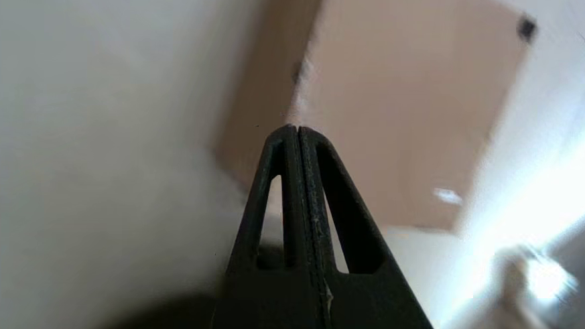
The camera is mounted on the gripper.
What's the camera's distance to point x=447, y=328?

roughly 104.3 cm

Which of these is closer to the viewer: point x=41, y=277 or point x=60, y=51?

point x=60, y=51

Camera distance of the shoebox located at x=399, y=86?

roughly 51.5 cm

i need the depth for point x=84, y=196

roughly 53.1 cm

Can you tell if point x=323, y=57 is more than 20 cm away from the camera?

yes

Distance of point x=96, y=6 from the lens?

roughly 45.4 cm

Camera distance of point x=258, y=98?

roughly 51.9 cm

